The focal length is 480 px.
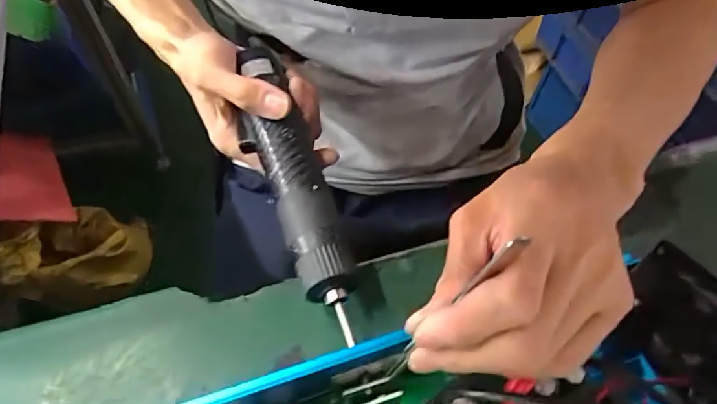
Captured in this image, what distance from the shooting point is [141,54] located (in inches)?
45.29

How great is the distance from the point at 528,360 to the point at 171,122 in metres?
1.185

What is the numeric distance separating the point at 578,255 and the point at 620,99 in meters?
0.154

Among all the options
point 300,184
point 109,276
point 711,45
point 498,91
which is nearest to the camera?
point 300,184

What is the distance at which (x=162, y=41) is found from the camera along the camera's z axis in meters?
0.348

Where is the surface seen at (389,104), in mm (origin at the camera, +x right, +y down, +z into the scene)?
(29, -89, 439)

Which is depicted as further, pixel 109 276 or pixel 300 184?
pixel 109 276

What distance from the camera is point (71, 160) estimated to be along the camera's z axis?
3.506 ft

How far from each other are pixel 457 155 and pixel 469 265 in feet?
0.960

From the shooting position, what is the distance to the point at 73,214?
100.0 centimetres

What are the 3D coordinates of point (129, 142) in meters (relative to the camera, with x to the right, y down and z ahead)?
(-0.538, -0.139, 1.124)

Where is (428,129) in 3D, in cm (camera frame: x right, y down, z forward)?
(6.5, -6.8, 45.0)

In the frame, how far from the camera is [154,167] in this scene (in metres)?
1.168

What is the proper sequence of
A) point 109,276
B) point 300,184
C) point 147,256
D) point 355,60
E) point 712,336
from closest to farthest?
point 712,336, point 300,184, point 355,60, point 109,276, point 147,256

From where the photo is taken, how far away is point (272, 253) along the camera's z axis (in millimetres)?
467

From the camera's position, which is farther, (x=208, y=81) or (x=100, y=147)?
(x=100, y=147)

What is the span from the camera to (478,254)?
0.706ft

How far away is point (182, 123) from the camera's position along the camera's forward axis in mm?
1218

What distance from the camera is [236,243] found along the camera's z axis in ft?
1.646

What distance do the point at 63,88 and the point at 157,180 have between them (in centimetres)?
27.8

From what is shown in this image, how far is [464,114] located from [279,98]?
22.3 cm

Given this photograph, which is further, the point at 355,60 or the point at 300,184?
the point at 355,60

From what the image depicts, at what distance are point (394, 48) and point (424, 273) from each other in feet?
0.662
